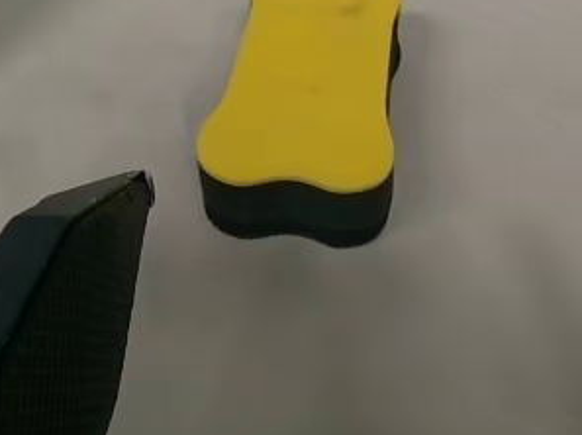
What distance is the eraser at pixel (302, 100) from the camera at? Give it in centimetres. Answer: 14.6 cm
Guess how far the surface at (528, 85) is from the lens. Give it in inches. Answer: 6.7 in
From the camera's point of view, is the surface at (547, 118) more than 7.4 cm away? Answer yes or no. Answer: yes
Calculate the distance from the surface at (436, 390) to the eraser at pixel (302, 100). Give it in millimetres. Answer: 57 mm
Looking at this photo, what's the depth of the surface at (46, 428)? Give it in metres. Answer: 0.071 m
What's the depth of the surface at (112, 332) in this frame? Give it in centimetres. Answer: 9.0 cm
